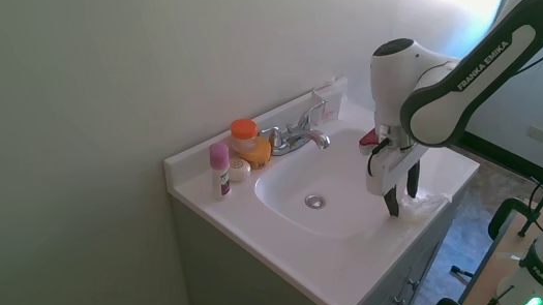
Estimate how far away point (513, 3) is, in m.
0.520
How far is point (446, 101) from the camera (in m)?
0.586
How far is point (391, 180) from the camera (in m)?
0.784
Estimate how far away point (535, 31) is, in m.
0.511
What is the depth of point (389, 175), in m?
0.771
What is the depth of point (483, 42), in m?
0.541
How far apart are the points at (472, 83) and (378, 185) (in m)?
0.261
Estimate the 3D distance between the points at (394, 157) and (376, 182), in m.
0.058
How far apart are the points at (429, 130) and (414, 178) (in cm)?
28.0
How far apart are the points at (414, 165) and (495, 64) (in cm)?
34.0
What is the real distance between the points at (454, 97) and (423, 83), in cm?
7.4
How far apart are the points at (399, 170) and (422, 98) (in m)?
0.216
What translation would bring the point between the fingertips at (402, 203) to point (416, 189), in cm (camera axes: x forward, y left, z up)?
0.5, -3.0, 3.0
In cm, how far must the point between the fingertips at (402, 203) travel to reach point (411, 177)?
5.9
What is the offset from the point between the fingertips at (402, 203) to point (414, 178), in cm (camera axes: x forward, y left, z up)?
-1.3, -2.2, 5.4
